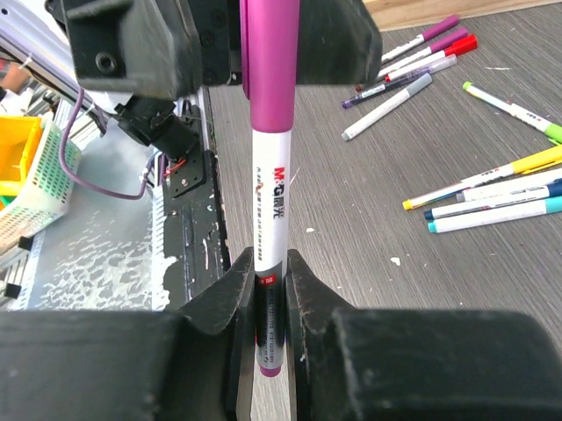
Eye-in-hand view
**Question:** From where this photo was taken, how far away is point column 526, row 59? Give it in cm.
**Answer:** 35.8 cm.

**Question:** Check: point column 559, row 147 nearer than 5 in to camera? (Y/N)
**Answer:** N.

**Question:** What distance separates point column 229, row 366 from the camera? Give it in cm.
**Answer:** The camera is 6.3 cm from point column 229, row 366.

